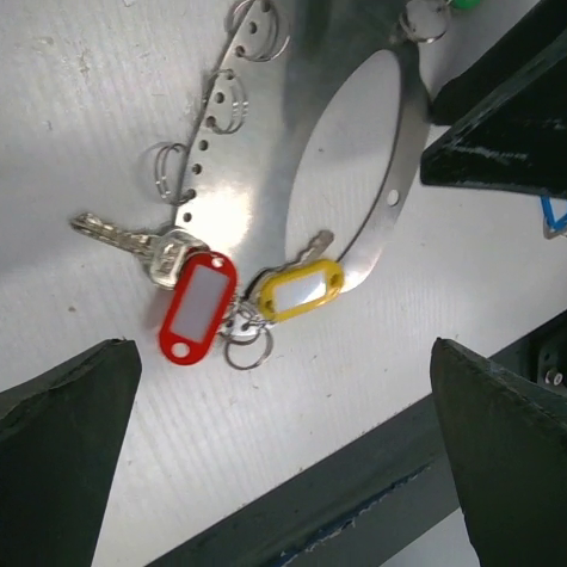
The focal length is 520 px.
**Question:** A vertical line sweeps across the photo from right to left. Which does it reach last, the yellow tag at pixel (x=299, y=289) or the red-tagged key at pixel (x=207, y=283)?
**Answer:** The red-tagged key.

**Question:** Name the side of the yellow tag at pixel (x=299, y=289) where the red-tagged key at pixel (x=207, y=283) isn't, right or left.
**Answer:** Right.

